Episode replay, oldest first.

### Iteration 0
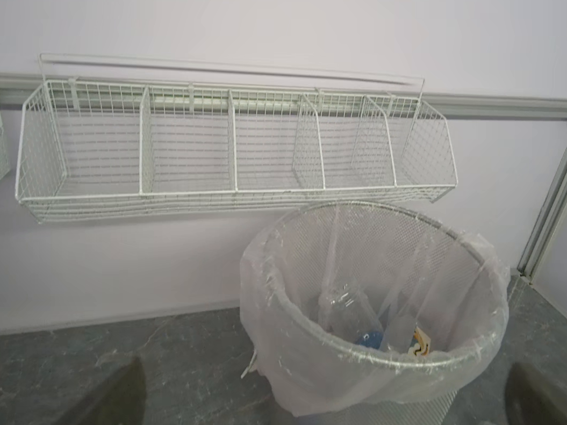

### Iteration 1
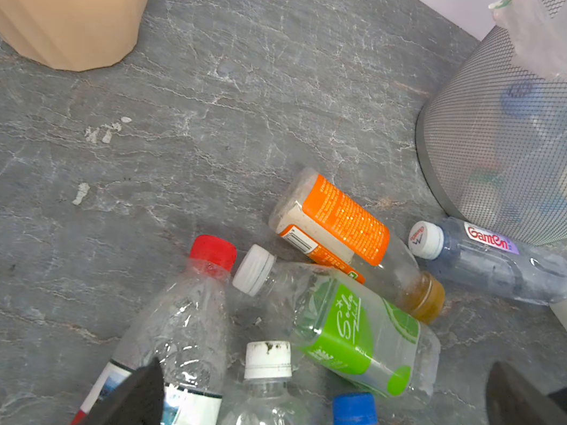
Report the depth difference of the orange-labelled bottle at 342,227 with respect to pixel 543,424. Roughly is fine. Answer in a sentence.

The depth offset of the orange-labelled bottle at 342,227 relative to pixel 543,424 is 209 mm.

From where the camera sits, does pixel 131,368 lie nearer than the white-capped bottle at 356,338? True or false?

true

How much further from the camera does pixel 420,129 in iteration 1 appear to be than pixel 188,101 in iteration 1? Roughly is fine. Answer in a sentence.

The depth of pixel 420,129 in iteration 1 exceeds that of pixel 188,101 in iteration 1 by 76 mm.

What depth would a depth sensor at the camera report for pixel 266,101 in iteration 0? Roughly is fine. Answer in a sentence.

Measured from the camera, pixel 266,101 in iteration 0 is 557 mm away.

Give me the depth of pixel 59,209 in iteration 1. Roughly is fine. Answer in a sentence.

The depth of pixel 59,209 in iteration 1 is 279 mm.

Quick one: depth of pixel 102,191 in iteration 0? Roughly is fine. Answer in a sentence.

By my estimate, pixel 102,191 in iteration 0 is 593 mm from the camera.

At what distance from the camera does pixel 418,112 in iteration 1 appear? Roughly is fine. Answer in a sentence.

The photo places pixel 418,112 in iteration 1 at a depth of 446 mm.

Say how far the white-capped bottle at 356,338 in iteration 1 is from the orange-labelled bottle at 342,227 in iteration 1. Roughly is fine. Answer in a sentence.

The actual distance between the white-capped bottle at 356,338 in iteration 1 and the orange-labelled bottle at 342,227 in iteration 1 is close to 75 mm.

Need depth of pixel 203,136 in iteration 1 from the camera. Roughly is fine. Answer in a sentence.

The distance between the lens and pixel 203,136 in iteration 1 is 336 mm.

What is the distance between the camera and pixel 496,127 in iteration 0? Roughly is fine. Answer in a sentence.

The depth at pixel 496,127 in iteration 0 is 694 mm.

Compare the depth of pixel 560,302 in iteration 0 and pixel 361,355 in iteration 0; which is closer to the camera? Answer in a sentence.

In the depth comparison of pixel 560,302 in iteration 0 and pixel 361,355 in iteration 0, the closer one is pixel 361,355 in iteration 0.

